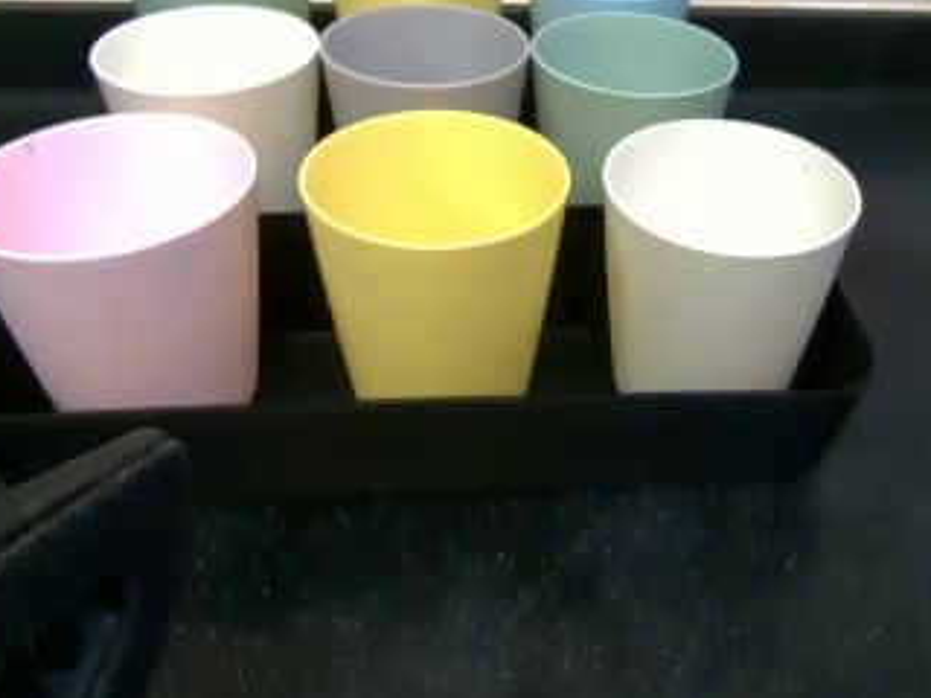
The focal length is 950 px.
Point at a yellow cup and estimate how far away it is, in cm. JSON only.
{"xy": [432, 184], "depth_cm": 30.3}
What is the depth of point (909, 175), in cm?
45.4
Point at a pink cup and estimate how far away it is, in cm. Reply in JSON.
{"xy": [103, 213], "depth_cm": 27.5}
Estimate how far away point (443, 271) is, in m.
0.242
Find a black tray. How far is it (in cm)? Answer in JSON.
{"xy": [309, 437], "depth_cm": 25.9}
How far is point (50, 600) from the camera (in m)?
0.074
